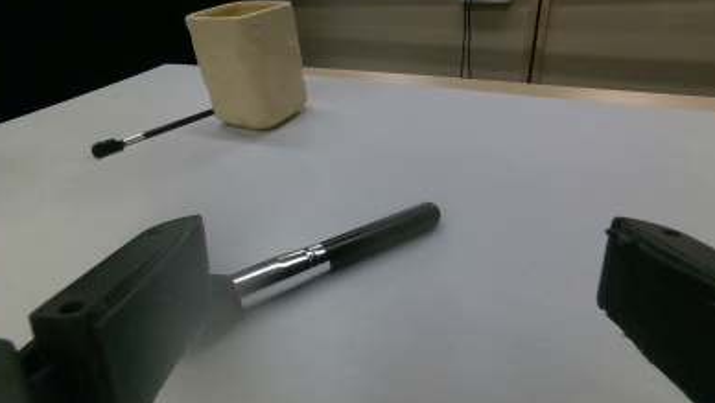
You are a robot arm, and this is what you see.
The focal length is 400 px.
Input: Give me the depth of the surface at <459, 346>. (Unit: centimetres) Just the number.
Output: 17.9
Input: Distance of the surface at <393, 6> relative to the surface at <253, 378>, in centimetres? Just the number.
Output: 154.6
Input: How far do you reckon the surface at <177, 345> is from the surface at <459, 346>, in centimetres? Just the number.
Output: 13.5
